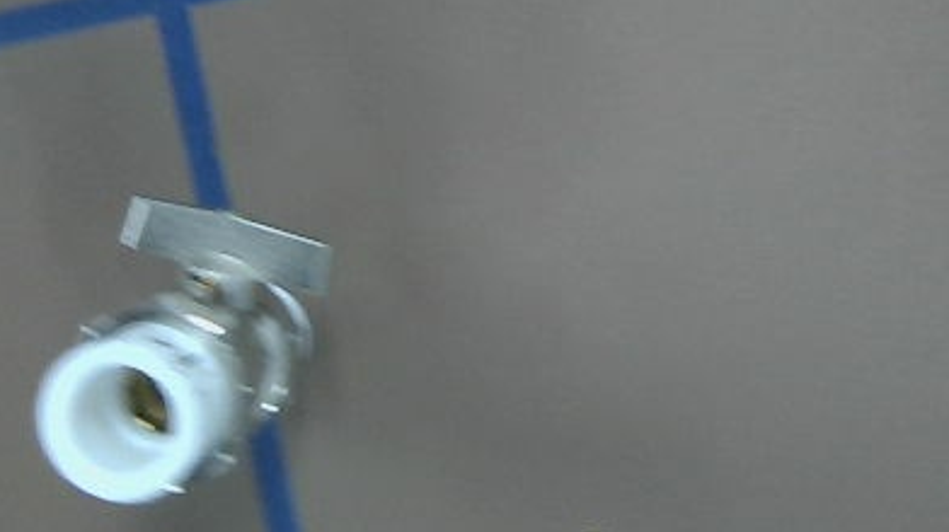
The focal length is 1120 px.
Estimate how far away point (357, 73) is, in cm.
32.0
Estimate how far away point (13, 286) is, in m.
0.328
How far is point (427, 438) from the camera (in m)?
0.322
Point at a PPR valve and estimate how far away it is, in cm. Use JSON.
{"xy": [148, 409], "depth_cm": 24.9}
